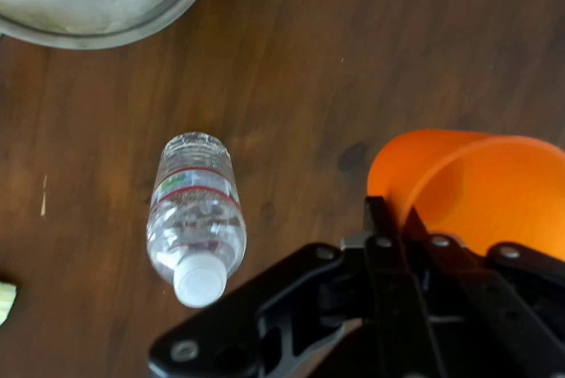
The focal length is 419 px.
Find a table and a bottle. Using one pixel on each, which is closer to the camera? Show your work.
Table: pixel (299, 83), depth ≈ 41.5 cm
Bottle: pixel (196, 221), depth ≈ 26.0 cm
Comparison: 26.0 < 41.5
Closer: bottle
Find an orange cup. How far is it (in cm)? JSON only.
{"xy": [505, 191], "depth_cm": 19.1}
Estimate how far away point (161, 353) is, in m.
0.083
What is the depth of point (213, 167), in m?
0.322
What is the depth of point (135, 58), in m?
0.364
